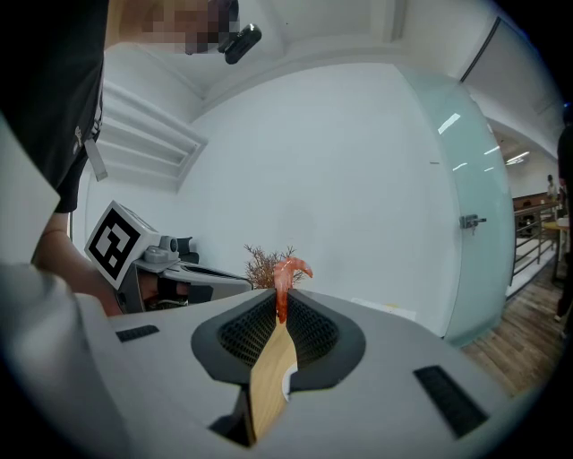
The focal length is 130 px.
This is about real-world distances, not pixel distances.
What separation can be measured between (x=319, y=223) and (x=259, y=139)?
30.82 inches

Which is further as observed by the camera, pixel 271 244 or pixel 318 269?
pixel 271 244

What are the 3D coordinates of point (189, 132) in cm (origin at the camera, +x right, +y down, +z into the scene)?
(-88.7, -87.3, 94.1)

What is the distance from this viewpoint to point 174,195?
4.128 feet

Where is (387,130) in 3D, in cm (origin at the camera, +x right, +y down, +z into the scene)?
(66.6, -62.8, 64.6)

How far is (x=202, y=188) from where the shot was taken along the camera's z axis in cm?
112.1

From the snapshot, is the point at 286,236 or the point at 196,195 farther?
the point at 196,195

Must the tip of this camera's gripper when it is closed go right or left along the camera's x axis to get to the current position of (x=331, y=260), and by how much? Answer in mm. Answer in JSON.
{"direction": "right", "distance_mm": 288}

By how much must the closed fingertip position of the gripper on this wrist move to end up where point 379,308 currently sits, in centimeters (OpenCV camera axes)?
(35.8, 25.5, 29.2)

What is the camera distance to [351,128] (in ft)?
2.368

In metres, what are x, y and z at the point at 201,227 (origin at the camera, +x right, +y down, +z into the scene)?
(-0.764, 0.007, 1.125)

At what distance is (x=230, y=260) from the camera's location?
1.021m

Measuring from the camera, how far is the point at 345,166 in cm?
74.8

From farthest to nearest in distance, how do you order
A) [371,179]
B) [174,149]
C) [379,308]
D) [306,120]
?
[174,149]
[306,120]
[371,179]
[379,308]

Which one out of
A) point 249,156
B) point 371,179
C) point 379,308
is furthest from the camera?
point 249,156

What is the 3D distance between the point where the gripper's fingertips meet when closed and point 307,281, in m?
0.791

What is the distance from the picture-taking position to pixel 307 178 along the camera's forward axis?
2.703ft

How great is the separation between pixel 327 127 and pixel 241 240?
101.0 cm

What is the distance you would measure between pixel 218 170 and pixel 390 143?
131.2 cm

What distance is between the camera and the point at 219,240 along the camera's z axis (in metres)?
1.056

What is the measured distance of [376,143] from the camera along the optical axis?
0.678 meters

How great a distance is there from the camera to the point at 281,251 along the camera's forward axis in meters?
0.884

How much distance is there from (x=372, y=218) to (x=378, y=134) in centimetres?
55.8

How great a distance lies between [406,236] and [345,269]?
0.421 metres

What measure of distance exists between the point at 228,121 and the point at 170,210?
1.112m

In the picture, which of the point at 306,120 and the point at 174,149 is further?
the point at 174,149

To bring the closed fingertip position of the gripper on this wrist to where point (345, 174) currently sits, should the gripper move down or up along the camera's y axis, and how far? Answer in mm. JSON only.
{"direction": "up", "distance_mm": 370}
